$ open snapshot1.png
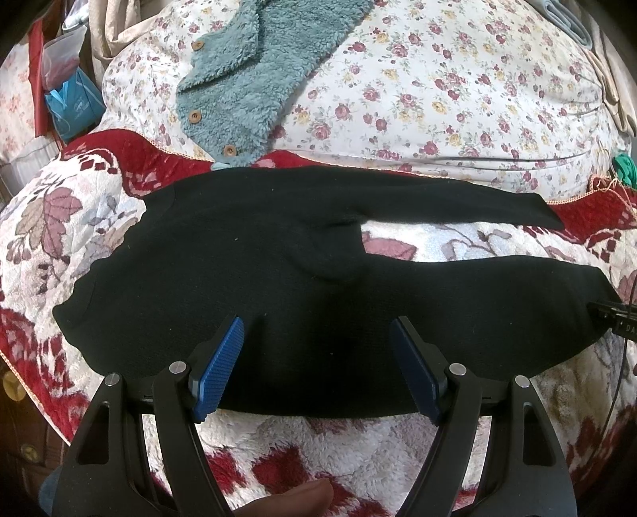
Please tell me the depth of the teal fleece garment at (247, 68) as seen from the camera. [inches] 13.4in
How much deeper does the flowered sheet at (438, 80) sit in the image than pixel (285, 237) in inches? 4.7in
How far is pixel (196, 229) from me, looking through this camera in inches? 7.8in
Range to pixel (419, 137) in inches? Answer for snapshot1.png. 13.8in
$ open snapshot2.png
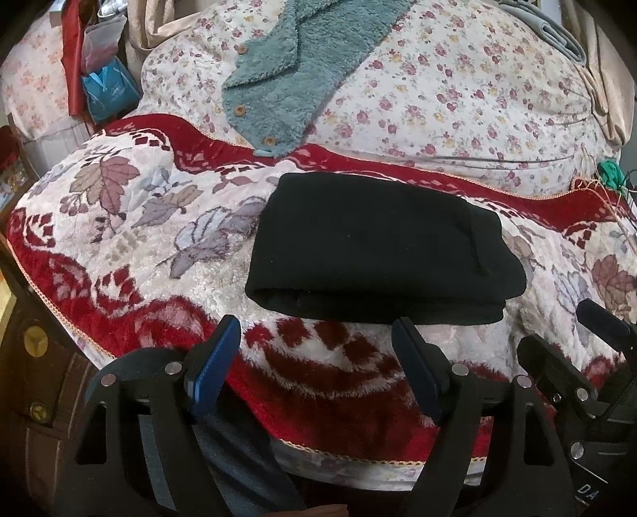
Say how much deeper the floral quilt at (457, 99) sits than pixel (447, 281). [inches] 9.1in
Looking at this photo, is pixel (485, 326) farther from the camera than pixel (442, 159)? no
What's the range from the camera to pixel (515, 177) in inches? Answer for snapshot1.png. 13.2in
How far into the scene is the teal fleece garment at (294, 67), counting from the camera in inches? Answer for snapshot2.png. 17.0in
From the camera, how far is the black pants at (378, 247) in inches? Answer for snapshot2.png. 7.6in
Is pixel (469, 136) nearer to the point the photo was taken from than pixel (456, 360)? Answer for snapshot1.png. no
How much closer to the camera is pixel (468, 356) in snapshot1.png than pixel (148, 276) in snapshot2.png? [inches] 4.3in
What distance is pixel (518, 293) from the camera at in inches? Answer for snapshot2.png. 6.4in
